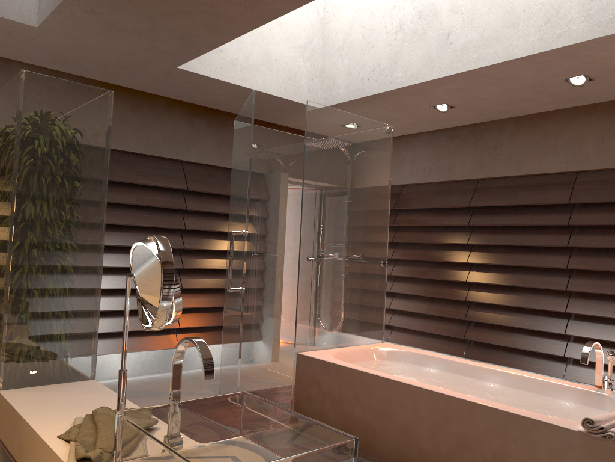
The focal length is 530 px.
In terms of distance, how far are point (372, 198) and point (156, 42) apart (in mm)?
1868

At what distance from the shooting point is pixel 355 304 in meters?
3.94

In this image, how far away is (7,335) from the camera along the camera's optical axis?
1.98 meters

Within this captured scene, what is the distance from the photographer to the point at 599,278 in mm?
4462

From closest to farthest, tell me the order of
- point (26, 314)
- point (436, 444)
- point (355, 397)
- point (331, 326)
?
point (26, 314)
point (436, 444)
point (355, 397)
point (331, 326)

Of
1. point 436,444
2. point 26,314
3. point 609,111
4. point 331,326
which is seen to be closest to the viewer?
point 26,314

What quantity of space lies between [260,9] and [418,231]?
3537 millimetres

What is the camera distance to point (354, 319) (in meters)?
3.93

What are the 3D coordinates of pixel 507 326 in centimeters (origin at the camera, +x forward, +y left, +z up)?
(499, -188, -89)

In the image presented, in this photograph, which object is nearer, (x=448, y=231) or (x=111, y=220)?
(x=111, y=220)

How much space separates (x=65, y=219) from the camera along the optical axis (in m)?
2.11

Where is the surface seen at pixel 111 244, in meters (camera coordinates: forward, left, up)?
(4.65, 1.71, -0.12)

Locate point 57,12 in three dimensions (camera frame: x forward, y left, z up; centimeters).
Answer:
(313, 147, 128)

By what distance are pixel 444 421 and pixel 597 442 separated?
73cm

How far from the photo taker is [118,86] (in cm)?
477

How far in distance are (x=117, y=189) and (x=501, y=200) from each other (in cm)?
359

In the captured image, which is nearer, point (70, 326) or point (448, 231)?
point (70, 326)

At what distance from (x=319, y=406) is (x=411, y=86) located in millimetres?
2482

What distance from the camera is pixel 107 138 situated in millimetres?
2219

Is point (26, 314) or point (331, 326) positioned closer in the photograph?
point (26, 314)

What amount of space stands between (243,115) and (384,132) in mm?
1104

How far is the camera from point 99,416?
160 cm

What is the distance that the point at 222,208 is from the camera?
5415 millimetres
